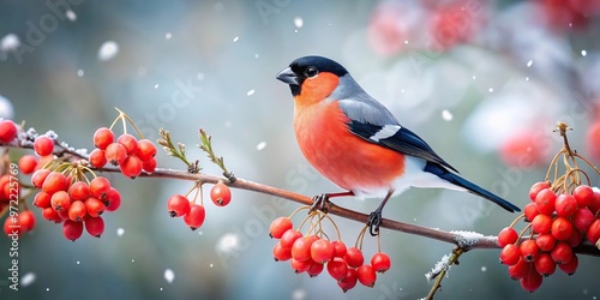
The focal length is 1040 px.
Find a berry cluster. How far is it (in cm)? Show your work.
Location: (324, 253)
Endpoints: (269, 232), (384, 271)
Apparent size = sqrt((384 - 269)^2 + (271 - 232)^2) = 121 px
Physical size ≈ 6.1 cm
Depth = focal length * physical size / apparent size = 1040 * 6.1 / 121 = 52.4 cm
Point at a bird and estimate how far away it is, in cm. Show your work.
Location: (363, 139)
Endpoints: (276, 77), (514, 211)
Apparent size = sqrt((514 - 276)^2 + (211 - 77)^2) = 273 px
Physical size ≈ 15.4 cm
Depth = focal length * physical size / apparent size = 1040 * 15.4 / 273 = 58.7 cm
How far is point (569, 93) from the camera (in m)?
0.67
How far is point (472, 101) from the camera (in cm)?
67.1
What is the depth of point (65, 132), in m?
0.71
